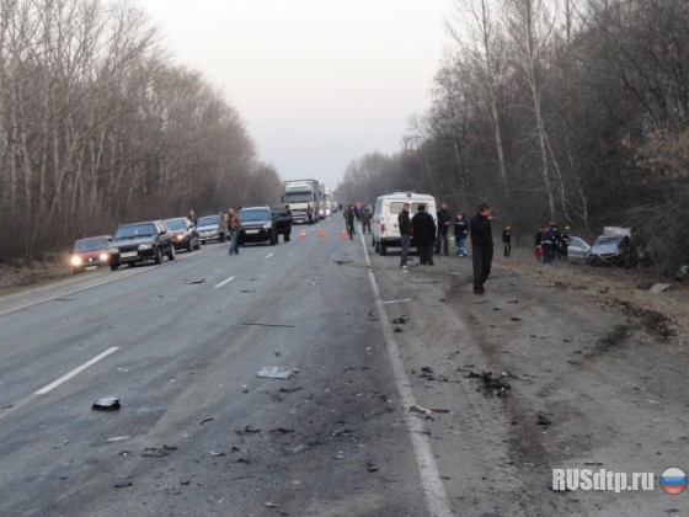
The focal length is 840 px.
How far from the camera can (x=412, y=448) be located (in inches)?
251

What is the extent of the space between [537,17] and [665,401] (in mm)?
37250

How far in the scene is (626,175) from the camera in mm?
27807

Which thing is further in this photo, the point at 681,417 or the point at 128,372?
the point at 128,372

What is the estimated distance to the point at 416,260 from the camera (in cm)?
2744

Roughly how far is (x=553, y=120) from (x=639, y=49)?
11769 mm

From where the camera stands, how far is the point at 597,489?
5476mm

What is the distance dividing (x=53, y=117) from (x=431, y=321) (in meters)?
36.5

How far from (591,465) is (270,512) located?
233 centimetres

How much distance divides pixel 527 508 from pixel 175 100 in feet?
256

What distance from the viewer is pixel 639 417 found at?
23.7ft

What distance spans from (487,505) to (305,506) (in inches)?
44.3

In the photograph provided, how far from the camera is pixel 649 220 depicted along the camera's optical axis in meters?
23.2

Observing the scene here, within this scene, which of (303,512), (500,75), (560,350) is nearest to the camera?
(303,512)

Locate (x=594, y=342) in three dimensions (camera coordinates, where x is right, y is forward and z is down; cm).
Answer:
(328, 1100, 110)

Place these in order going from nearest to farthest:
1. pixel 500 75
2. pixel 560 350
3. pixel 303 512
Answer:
pixel 303 512 < pixel 560 350 < pixel 500 75

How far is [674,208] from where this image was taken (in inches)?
845

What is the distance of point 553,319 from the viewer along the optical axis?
42.8ft

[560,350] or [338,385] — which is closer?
[338,385]

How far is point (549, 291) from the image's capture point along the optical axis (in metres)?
16.9

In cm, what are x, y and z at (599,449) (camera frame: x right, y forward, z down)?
(192, 631, 144)

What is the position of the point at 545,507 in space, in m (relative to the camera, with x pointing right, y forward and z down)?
(1.23, 5.14, 1.52)

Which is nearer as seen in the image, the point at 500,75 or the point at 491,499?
the point at 491,499
